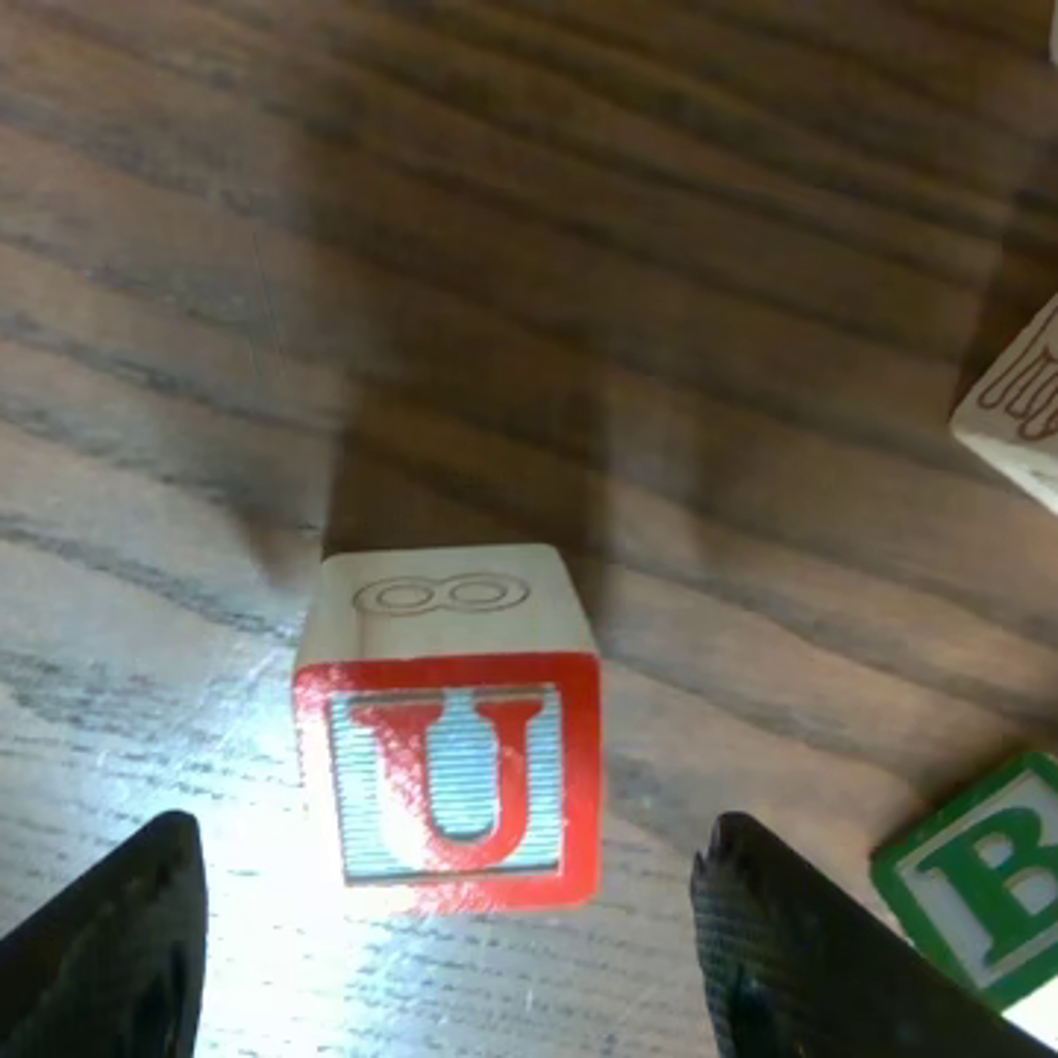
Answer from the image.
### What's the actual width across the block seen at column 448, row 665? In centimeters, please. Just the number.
2.9

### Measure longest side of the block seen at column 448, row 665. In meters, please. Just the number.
0.040

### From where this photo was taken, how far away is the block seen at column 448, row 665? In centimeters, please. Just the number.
9.1

